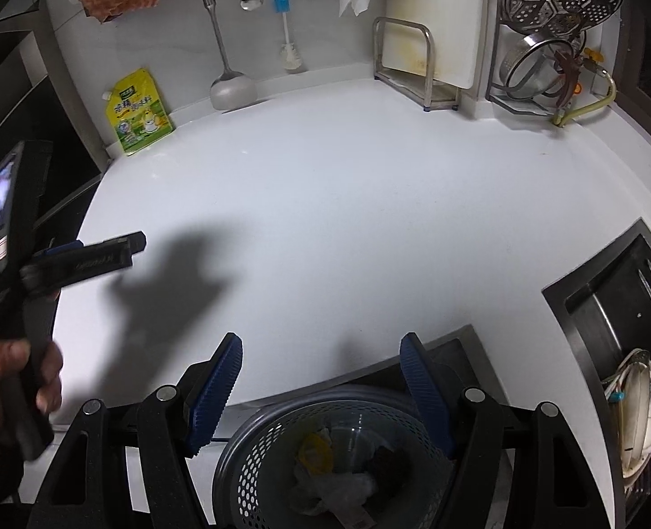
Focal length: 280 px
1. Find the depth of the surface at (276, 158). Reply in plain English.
From the viewpoint of this photo, the surface at (276, 158) is 36.5 cm away.
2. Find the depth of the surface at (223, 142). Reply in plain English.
From the viewpoint of this photo, the surface at (223, 142) is 41.9 cm away.
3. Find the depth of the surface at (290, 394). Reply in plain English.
From the viewpoint of this photo, the surface at (290, 394) is 19.6 cm away.
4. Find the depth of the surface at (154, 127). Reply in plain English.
From the viewpoint of this photo, the surface at (154, 127) is 46.5 cm away.
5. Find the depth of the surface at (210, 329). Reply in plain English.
From the viewpoint of this photo, the surface at (210, 329) is 22.5 cm away.
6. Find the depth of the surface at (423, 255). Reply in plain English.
From the viewpoint of this photo, the surface at (423, 255) is 25.0 cm away.
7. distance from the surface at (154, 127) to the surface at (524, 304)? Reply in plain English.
Going straight from the surface at (154, 127) to the surface at (524, 304) covers 70.0 cm.
